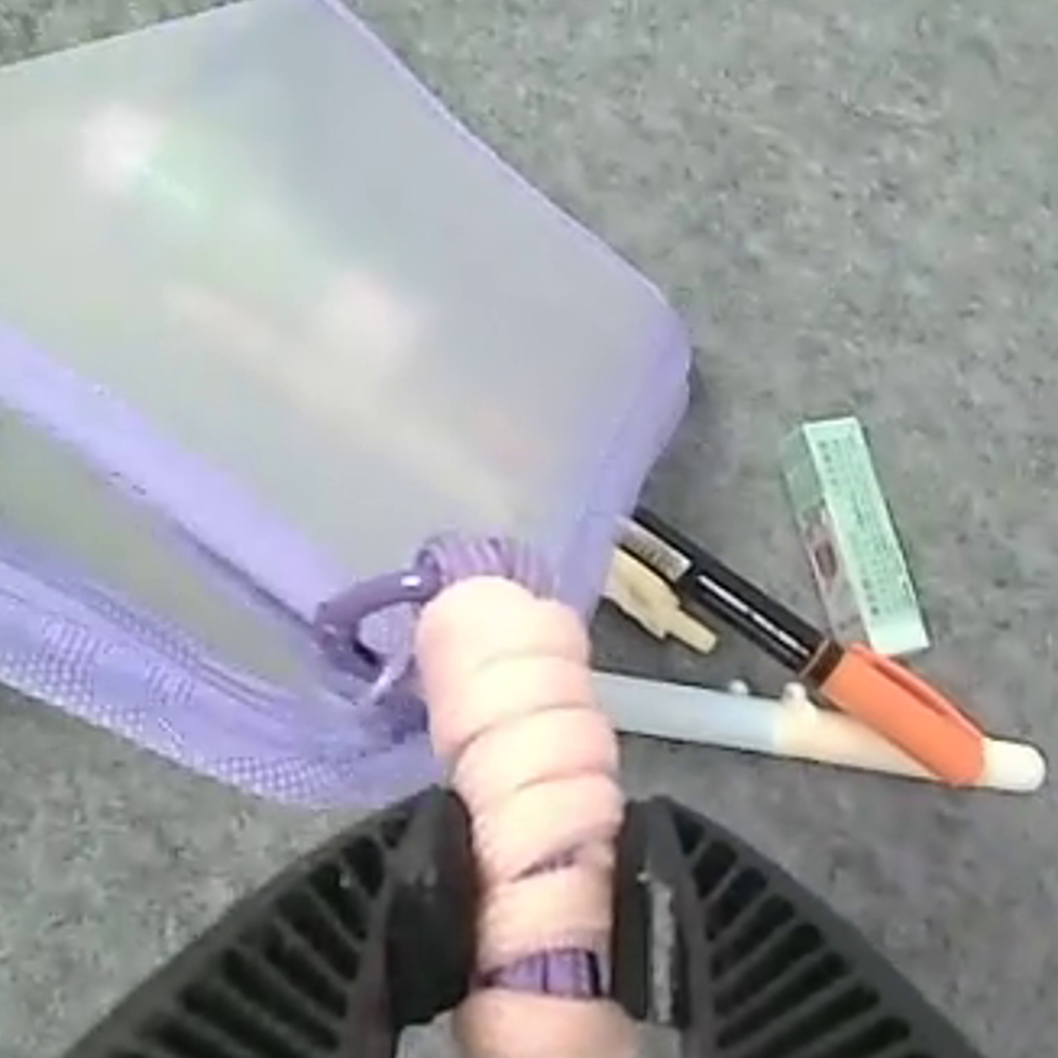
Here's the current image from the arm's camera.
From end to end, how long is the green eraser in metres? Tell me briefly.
0.058 metres end to end.

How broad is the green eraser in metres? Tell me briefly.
Around 0.022 metres across.

